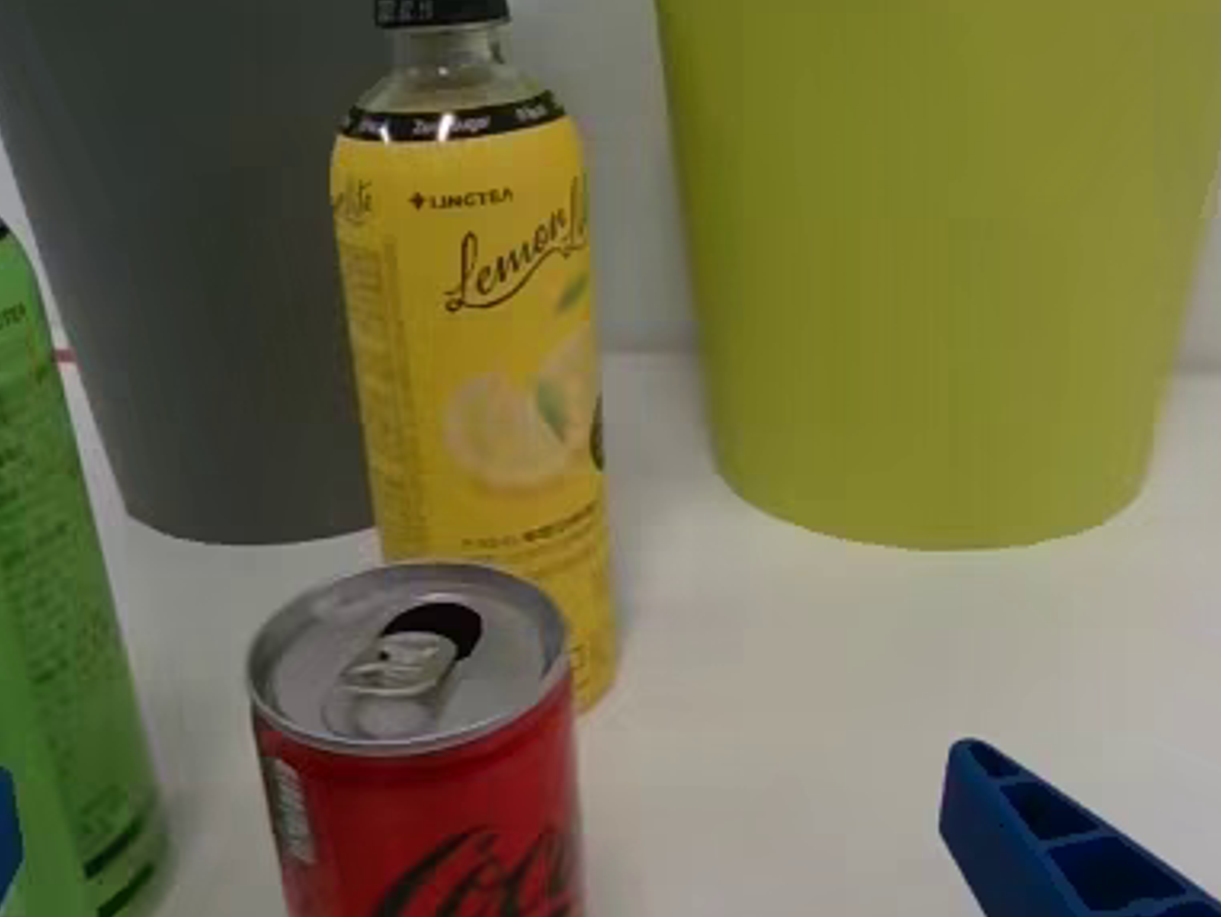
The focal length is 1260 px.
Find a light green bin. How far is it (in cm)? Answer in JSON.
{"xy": [950, 149], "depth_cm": 35.9}
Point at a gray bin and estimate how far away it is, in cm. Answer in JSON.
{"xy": [168, 107], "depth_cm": 38.7}
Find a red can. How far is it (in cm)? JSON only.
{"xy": [421, 777], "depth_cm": 18.1}
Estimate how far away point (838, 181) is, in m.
0.38
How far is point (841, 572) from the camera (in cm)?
41.1
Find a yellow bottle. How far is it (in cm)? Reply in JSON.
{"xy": [463, 213], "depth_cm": 28.6}
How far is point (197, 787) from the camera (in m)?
0.34
